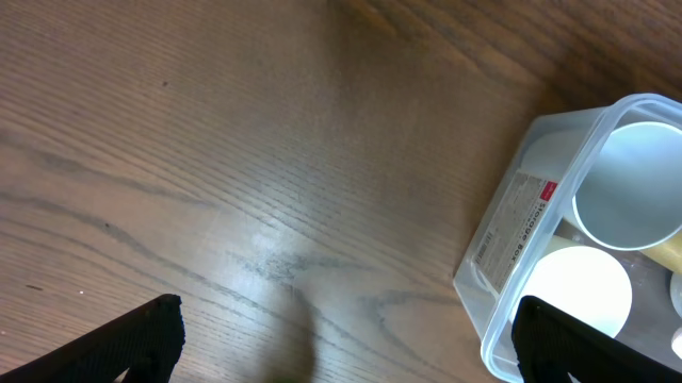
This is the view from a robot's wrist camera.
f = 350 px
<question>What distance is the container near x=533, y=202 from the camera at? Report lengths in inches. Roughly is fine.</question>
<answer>About 9in.</answer>
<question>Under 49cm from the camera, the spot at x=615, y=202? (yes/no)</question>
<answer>Yes.</answer>
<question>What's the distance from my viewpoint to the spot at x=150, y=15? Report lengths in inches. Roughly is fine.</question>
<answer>About 10in.</answer>
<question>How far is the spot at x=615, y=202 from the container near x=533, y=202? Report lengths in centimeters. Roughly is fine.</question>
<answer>About 7cm.</answer>
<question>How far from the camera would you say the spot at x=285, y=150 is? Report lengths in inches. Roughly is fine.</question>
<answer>About 11in.</answer>
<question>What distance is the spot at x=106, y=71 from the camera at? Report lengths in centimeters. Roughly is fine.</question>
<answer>About 26cm.</answer>
